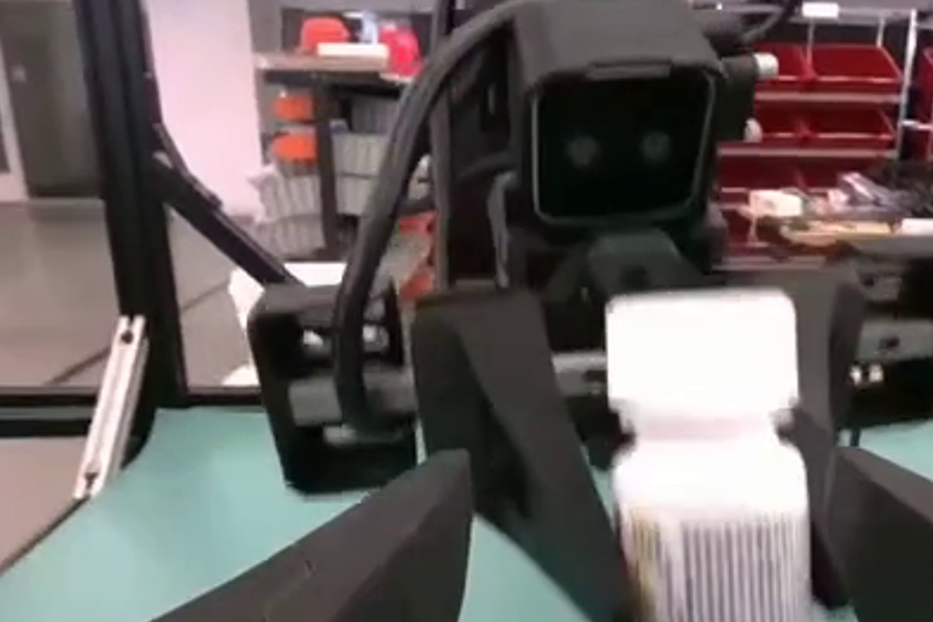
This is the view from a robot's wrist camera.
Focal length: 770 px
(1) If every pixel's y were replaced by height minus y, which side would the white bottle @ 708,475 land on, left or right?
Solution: Right
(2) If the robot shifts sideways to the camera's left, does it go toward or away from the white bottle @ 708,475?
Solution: Away from
